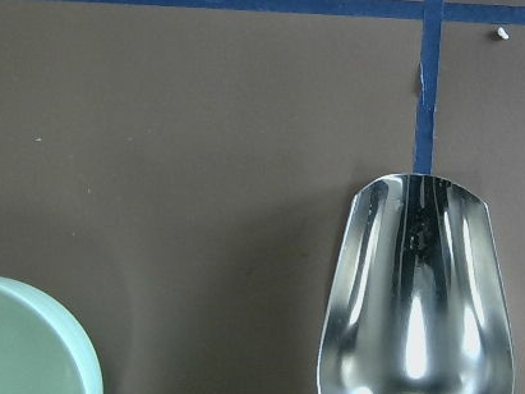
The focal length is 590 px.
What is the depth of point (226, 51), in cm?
32.6
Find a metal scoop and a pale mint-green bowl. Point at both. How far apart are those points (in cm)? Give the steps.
Metal scoop: at (415, 362), depth: about 30.4 cm
Pale mint-green bowl: at (21, 375), depth: about 33.2 cm
Offset across the image: about 22.0 cm
Depth offset = 33.2 - 30.4 = 2.8 cm
Straight-line distance = sqrt(offset across the image^2 + depth offset^2) = sqrt(22.0^2 + 2.8^2) = 22.2 cm
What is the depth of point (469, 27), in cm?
32.2
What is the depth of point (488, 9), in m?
0.321
